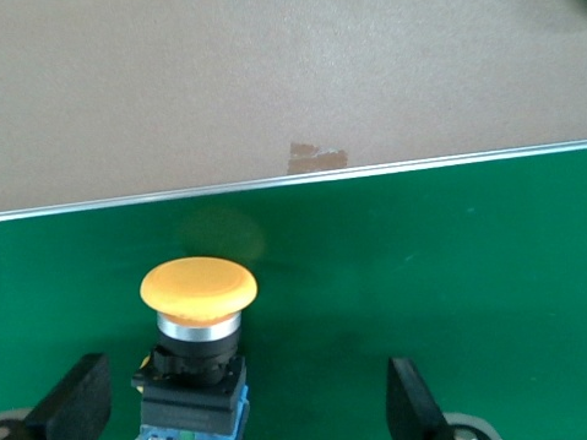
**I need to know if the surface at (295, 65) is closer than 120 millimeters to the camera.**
No.

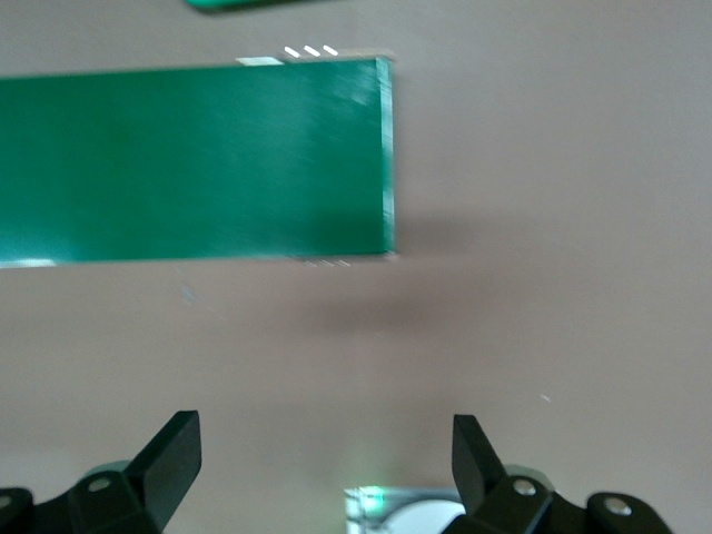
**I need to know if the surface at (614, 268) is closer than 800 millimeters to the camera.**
Yes.

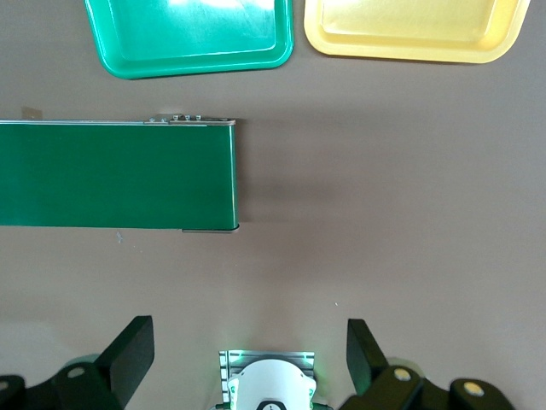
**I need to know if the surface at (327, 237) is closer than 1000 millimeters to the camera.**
Yes.

